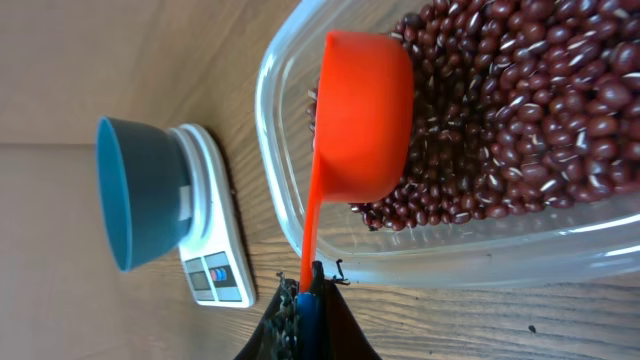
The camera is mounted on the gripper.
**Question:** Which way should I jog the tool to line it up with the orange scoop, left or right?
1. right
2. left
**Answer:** 1

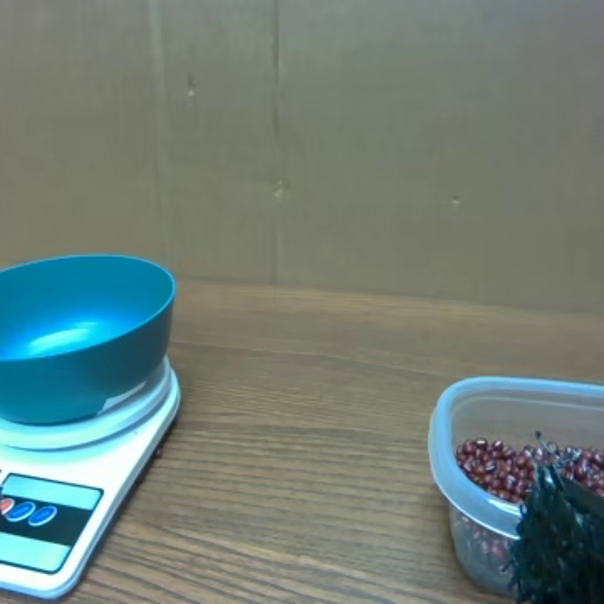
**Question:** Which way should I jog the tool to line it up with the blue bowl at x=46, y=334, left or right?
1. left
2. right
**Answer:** 1

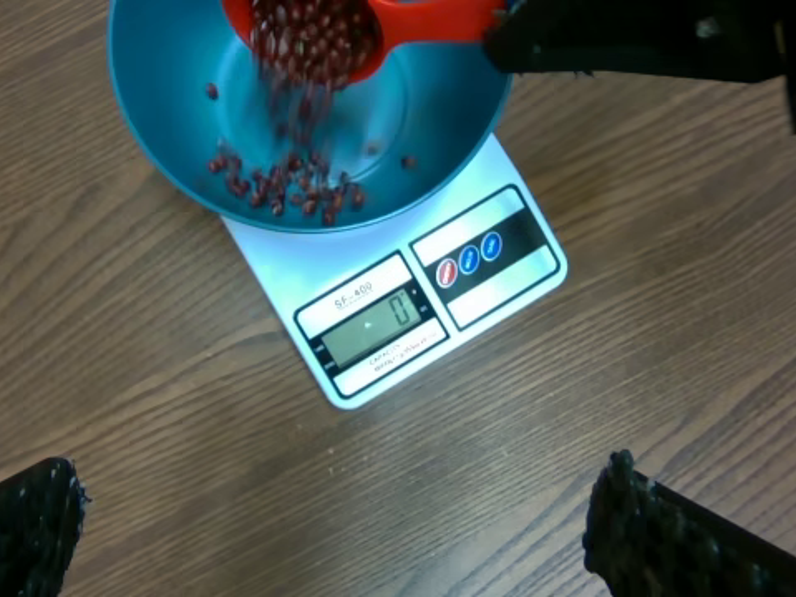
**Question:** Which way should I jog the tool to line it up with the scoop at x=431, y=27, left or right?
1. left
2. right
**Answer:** 2

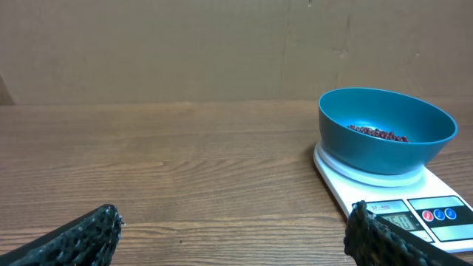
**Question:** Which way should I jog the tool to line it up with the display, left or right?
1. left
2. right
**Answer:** 2

